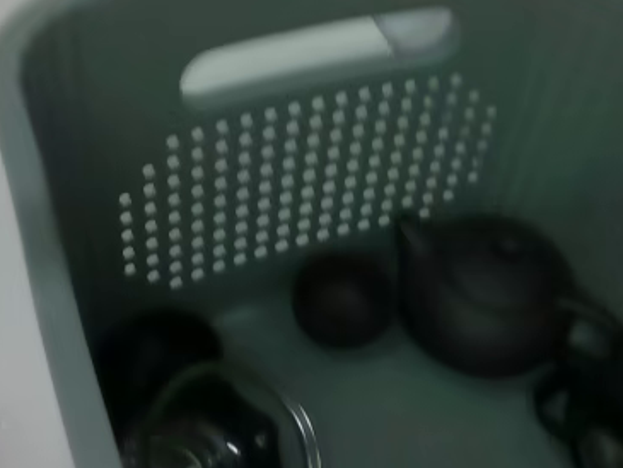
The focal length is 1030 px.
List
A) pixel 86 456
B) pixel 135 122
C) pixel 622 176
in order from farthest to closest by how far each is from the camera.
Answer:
pixel 622 176 > pixel 135 122 > pixel 86 456

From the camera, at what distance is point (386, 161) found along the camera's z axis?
44.7 cm

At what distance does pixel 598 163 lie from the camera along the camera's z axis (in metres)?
0.439

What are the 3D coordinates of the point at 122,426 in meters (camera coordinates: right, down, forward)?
(-0.069, 0.070, 0.385)

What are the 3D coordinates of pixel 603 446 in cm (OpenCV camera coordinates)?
(11.1, 8.1, 39.7)

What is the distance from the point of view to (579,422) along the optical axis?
1.348 ft

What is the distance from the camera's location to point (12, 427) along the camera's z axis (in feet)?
1.414

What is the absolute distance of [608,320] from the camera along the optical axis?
446 mm

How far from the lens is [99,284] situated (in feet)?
1.358

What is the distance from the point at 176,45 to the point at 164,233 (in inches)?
3.64

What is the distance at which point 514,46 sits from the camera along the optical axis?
1.370 feet

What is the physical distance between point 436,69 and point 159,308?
0.507 feet

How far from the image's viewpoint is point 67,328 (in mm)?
272

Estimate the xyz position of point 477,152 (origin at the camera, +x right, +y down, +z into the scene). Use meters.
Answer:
(0.074, -0.036, 0.461)

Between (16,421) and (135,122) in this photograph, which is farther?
(16,421)

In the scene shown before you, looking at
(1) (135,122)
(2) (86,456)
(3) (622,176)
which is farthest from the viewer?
(3) (622,176)

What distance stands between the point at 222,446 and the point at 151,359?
0.144 ft

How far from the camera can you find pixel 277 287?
1.566 ft

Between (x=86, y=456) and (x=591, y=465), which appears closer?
(x=86, y=456)

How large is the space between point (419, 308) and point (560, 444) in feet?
0.275

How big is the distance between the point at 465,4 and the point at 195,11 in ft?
0.358

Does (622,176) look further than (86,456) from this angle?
Yes

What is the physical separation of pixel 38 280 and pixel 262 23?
0.437 ft
